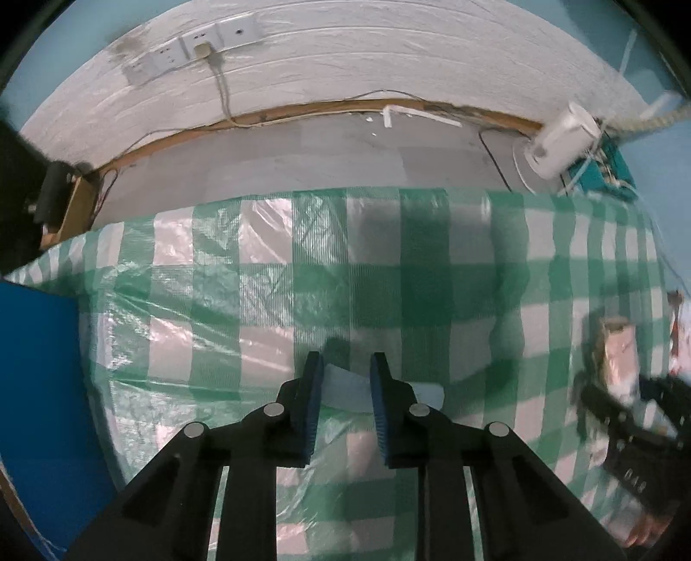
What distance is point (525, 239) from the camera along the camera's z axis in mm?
144

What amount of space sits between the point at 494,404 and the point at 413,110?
733mm

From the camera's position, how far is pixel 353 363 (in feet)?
0.458

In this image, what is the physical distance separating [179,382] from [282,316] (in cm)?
7.5

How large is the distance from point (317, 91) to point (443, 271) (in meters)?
0.635

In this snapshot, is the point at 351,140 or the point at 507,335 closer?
the point at 507,335

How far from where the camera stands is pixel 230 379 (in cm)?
13.1

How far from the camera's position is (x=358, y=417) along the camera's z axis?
13.7 centimetres

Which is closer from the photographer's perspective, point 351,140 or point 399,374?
point 399,374

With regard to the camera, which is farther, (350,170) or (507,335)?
(350,170)

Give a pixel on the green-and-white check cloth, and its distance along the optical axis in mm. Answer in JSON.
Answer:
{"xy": [432, 281], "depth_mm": 143}

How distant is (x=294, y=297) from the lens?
13.8 cm

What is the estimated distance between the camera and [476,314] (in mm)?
145

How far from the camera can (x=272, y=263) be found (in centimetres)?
13.6

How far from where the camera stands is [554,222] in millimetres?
143

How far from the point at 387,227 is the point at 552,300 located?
0.135 meters

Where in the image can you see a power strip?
[194, 52]

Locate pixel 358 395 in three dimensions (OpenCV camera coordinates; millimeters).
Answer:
(8, 57, 137)

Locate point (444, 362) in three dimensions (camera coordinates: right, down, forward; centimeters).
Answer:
(5.9, 4.2, 14.3)
